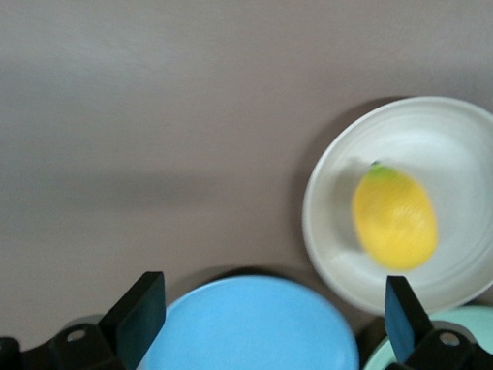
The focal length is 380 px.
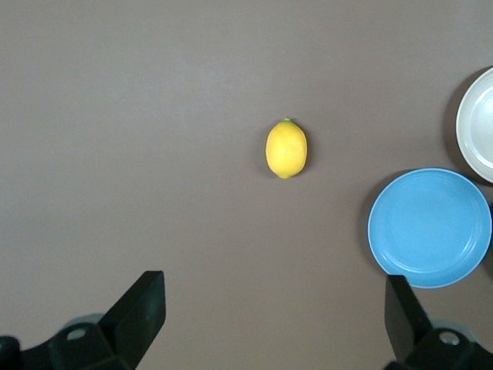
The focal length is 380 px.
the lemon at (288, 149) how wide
63 mm
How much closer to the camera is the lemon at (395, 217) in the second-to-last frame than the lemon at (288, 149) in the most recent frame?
262 mm
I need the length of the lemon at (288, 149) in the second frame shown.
90 mm
